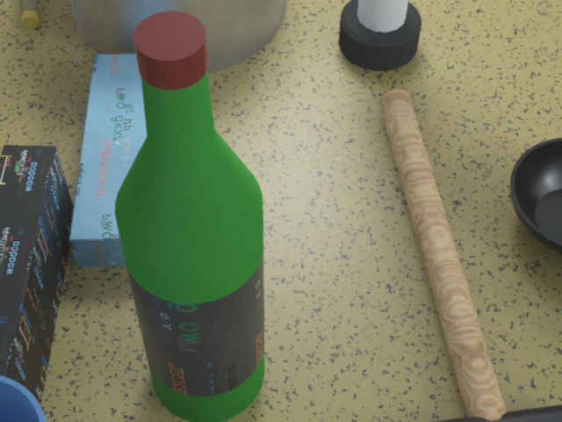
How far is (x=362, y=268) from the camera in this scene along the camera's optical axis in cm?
67.3

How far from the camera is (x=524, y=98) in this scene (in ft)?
2.549

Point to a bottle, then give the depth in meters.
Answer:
[191, 235], 0.443 meters

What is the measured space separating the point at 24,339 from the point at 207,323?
13.5cm

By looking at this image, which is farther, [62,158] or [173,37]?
[62,158]

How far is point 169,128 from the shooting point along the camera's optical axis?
1.331 ft

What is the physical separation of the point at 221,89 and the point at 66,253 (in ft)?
0.667

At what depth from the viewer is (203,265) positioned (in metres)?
0.453

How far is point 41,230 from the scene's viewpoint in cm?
60.0

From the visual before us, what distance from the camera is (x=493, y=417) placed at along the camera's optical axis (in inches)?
22.73

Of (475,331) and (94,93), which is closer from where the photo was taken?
(475,331)

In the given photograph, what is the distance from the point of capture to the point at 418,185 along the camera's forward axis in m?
0.688

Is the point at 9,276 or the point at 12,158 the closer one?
the point at 9,276

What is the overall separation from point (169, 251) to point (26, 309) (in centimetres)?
16.3

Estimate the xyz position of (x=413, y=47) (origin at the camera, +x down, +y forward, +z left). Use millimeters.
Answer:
(-139, 785, -112)

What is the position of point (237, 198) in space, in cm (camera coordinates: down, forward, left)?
(-0.6, 44.9, 2.1)

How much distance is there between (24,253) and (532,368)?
0.345m

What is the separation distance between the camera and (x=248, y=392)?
591 millimetres
